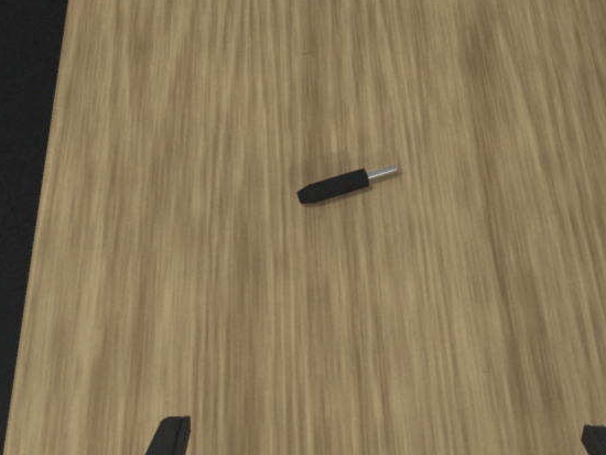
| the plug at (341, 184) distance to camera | 37.4 centimetres. |
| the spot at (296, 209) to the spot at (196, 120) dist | 8.1 centimetres. |
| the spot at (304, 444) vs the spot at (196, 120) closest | The spot at (304, 444). |
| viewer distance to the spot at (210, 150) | 39.5 centimetres. |
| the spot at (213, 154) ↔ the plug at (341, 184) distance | 7.5 centimetres. |
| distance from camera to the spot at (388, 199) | 38.1 centimetres. |
